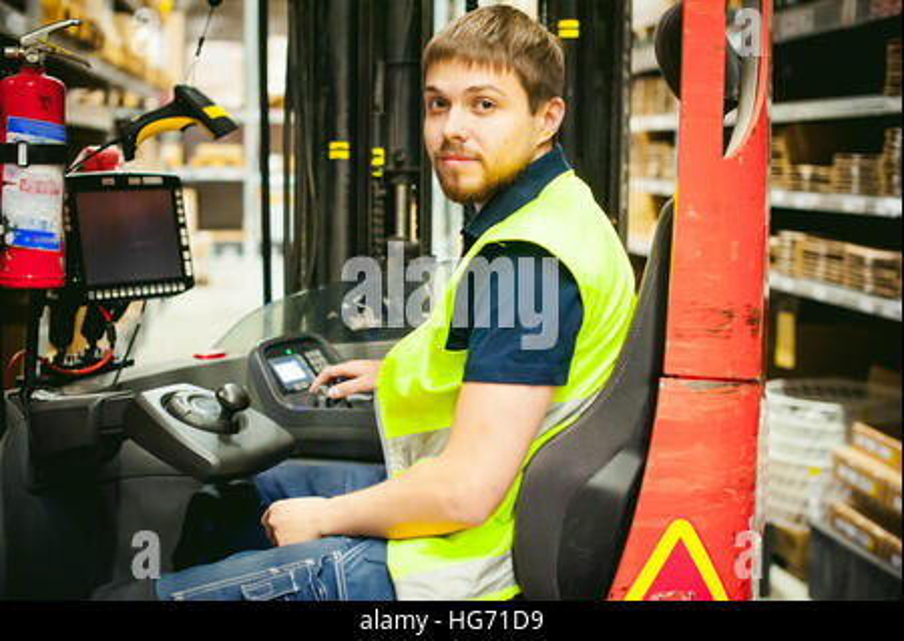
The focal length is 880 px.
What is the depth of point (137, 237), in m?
1.57
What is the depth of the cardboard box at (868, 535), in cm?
296.3
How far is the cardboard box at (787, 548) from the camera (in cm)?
345.1
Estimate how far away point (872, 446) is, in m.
2.96
